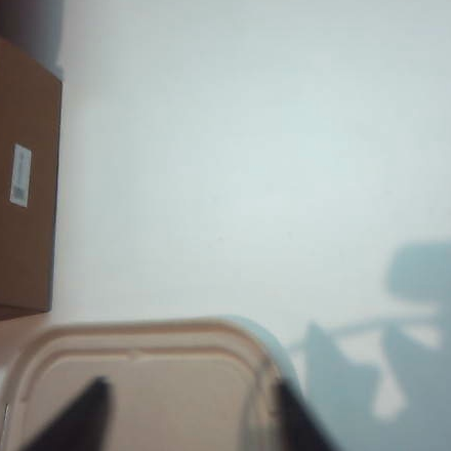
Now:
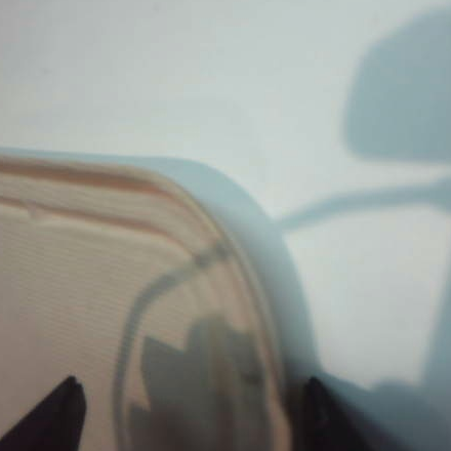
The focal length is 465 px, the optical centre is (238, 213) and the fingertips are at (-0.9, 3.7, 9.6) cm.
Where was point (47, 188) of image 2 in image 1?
[148, 338]
